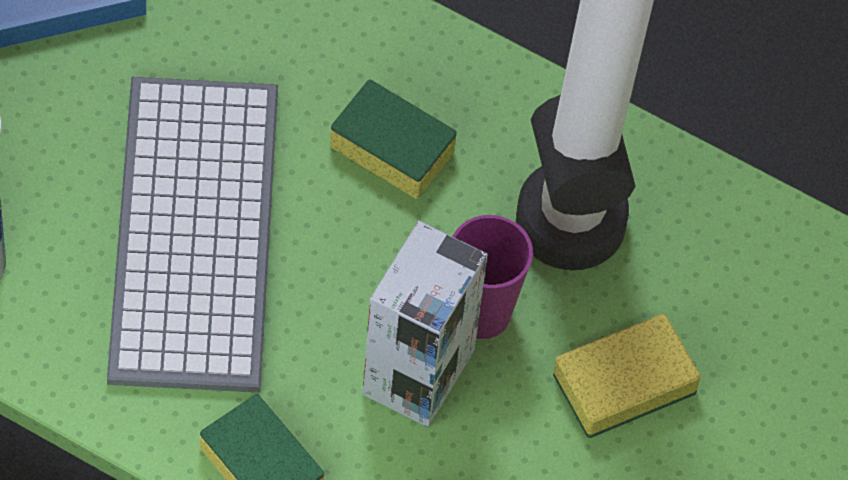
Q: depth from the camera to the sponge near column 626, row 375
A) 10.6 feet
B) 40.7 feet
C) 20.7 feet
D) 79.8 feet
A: A) 10.6 feet
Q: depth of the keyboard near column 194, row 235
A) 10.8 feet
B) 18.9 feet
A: A) 10.8 feet
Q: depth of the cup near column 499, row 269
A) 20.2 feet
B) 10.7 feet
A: B) 10.7 feet
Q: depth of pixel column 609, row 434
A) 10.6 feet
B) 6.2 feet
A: A) 10.6 feet
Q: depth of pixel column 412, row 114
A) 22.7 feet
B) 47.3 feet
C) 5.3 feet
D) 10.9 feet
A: D) 10.9 feet
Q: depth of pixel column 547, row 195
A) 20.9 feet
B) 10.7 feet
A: B) 10.7 feet
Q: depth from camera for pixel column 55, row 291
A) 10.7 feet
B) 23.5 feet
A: A) 10.7 feet
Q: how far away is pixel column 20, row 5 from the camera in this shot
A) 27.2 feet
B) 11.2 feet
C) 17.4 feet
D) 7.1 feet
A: B) 11.2 feet
